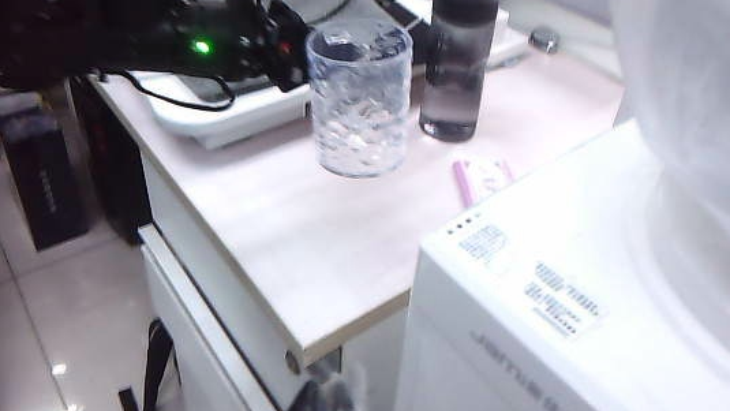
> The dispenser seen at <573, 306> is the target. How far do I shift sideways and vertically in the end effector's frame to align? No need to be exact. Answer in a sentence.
Aligning the claw with the dispenser seen at <573, 306> in the tool frame takes 9 cm to the right and 12 cm down.
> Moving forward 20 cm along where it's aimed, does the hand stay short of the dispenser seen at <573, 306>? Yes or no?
no
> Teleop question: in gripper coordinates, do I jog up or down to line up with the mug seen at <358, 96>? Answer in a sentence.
In gripper coordinates, the vertical direction toward the mug seen at <358, 96> is down.
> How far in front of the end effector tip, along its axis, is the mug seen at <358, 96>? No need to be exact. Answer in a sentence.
The fingertips would draw even with the mug seen at <358, 96> after a forward move of 36 cm.
